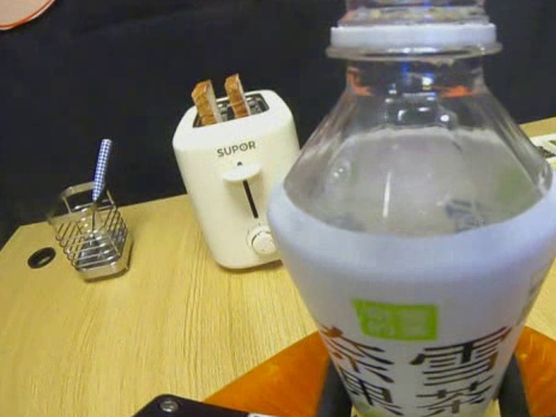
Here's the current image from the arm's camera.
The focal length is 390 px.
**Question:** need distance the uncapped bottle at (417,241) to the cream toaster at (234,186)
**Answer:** I'd say 301 mm.

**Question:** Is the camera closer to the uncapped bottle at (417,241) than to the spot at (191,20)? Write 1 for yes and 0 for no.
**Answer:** 1

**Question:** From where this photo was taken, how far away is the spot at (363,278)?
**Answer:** 62 mm from the camera.

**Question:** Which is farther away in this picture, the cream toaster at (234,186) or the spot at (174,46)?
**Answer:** The spot at (174,46) is further.

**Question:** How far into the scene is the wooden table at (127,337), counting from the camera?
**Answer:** Estimated at 331 mm.

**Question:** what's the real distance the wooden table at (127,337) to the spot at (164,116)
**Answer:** approx 399 mm

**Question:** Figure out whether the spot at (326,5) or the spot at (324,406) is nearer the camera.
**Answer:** The spot at (324,406), by the look of it.

